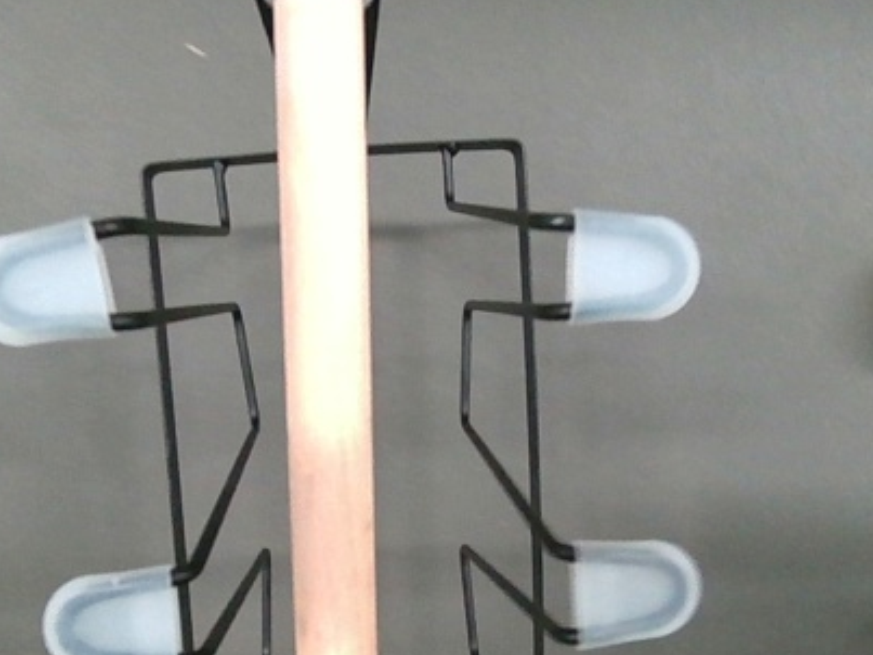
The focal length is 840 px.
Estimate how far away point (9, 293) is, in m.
0.142
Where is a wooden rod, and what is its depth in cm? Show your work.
Position in the image: (317, 40)
Edges: (289, 465), (371, 462)
Size in pixels = √((371 - 289)² + (465 - 462)²) = 82 px
Real size ≈ 1.3 cm
Depth = focal length · real size / size in pixels = 840 · 1.3 / 82 = 13.3 cm
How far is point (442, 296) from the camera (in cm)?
38.6
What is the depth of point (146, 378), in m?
0.383
